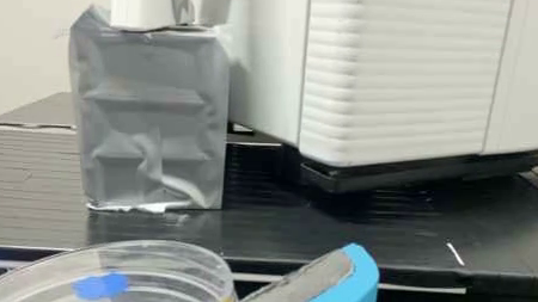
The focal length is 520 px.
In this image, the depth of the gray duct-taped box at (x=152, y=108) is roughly 32.6 cm.
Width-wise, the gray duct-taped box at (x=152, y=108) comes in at 9.1 cm.
